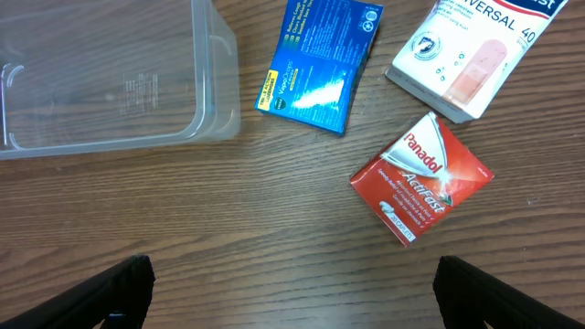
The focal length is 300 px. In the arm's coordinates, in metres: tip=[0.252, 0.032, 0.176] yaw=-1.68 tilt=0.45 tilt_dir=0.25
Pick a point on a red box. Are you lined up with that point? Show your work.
Red box: at (425, 173)
Where the gripper would land: (324, 199)
Gap right in the picture: about 0.082 m
Gap up in the picture: about 0.027 m
Picture right, in the arm's axes = (cos(yaw), sin(yaw)) = (cos(-1.68), sin(-1.68)) = (-0.109, -0.994)
Picture up, in the arm's axes = (-sin(yaw), cos(yaw)) = (0.994, -0.109)
Move = gap right * picture right + gap up * picture up = 0.082 * (-0.109, -0.994) + 0.027 * (0.994, -0.109) = (0.018, -0.084) m
New position = tip + move = (0.252, 0.032) + (0.018, -0.084) = (0.270, -0.052) m
Length of the move = sqrt(0.018^2 + (-0.084)^2) = 0.086 m
Lined up (within 0.02 m)? 0.086 >= 0.02, so no
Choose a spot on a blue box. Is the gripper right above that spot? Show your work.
Blue box: at (330, 26)
Where the gripper would land: (324, 199)
Gap right in the picture: about 0.006 m
Gap up in the picture: about 0.149 m
Picture right, in the arm's axes = (cos(yaw), sin(yaw)) = (cos(-1.68), sin(-1.68)) = (-0.109, -0.994)
Picture up, in the arm's axes = (-sin(yaw), cos(yaw)) = (0.994, -0.109)
Move = gap right * picture right + gap up * picture up = 0.006 * (-0.109, -0.994) + 0.149 * (0.994, -0.109) = (0.147, -0.022) m
New position = tip + move = (0.252, 0.032) + (0.147, -0.022) = (0.399, 0.010) m
Length of the move = sqrt(0.147^2 + (-0.022)^2) = 0.149 m
Lined up (within 0.02 m)? 0.149 >= 0.02, so no
